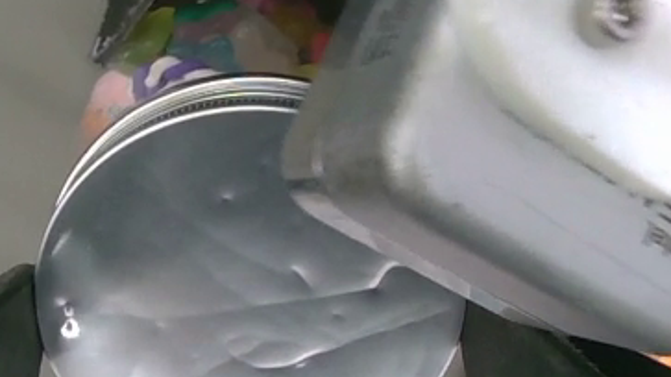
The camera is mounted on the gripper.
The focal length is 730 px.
Need the left-right offset of the metal lid seen at x=222, y=329 wrt the fingertips. Answer in a sentence.
To be in line with the metal lid seen at x=222, y=329, the fingertips should slide 0.2 inches left.
What's the camera depth reading for the metal lid seen at x=222, y=329? Answer in a sentence.
The estimated depth of the metal lid seen at x=222, y=329 from the camera is 5.4 inches.
